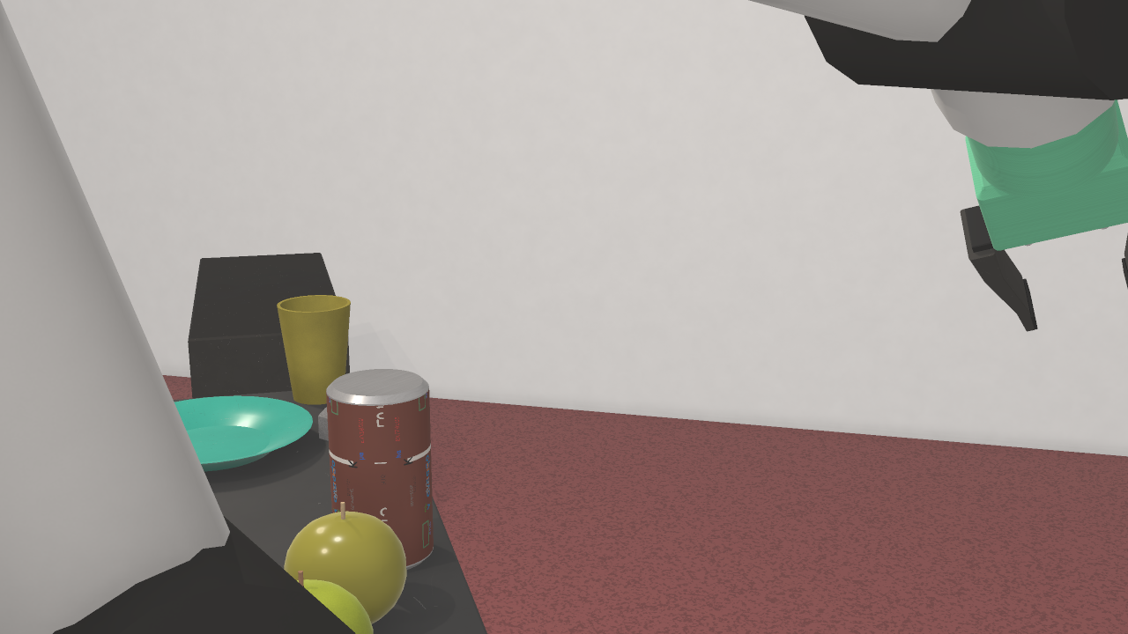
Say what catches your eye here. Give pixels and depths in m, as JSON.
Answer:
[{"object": "cup", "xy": [315, 343], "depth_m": 1.072}]

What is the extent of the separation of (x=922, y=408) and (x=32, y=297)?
3.263 meters

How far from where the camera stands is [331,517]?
69.3 cm

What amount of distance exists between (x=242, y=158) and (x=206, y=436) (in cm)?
280.4

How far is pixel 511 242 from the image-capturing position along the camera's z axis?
11.499 feet

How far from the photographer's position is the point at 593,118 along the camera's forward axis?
11.003 feet

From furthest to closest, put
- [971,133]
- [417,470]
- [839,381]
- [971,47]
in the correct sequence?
[839,381]
[417,470]
[971,133]
[971,47]

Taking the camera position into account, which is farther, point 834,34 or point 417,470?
point 417,470

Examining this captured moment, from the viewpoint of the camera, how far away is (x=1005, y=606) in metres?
2.407

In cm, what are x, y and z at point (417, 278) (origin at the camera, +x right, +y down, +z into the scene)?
(-45.0, -11.8, 360.7)

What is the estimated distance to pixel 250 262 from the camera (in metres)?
2.834

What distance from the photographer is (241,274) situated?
2.711m

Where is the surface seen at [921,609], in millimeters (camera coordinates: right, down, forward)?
(727, 596, 2392)

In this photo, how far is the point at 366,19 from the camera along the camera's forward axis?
3445 mm

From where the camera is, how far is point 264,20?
11.556 feet

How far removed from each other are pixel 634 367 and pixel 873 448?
2.376ft

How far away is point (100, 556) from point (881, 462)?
10.001 ft

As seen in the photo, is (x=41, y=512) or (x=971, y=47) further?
(x=971, y=47)
